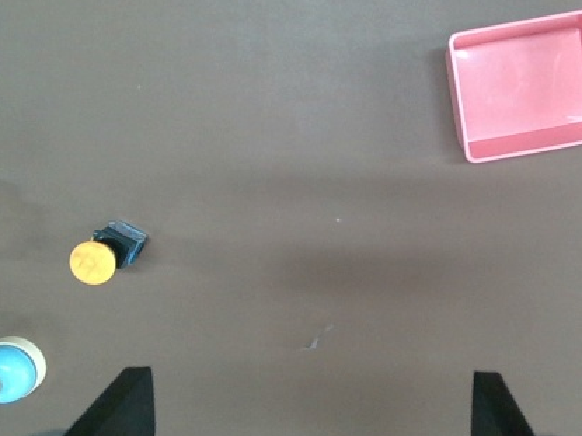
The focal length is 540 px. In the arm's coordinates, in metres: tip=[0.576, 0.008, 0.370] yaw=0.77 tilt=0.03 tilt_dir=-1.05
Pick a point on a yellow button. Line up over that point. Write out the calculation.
Yellow button: at (93, 261)
Going straight down, the gripper lands at: (342, 193)
Error right in the picture ≈ -0.215 m
Error up in the picture ≈ -0.045 m
Picture right, in the arm's axes = (cos(yaw), sin(yaw)) = (cos(0.77), sin(0.77)) = (0.718, 0.696)
Picture up, in the arm's axes = (-sin(yaw), cos(yaw)) = (-0.696, 0.718)
Move = error right × picture right + error up × picture up = -0.215 × (0.718, 0.696) + (-0.045) × (-0.696, 0.718) = (-0.123, -0.182) m
Goal = tip + move = (0.576, 0.008) + (-0.123, -0.182) = (0.453, -0.174) m
Length of the move = √((-0.123)² + (-0.182)²) = 0.220 m
Already lined up (within 0.02 m)? 0.220 ≥ 0.02, so no
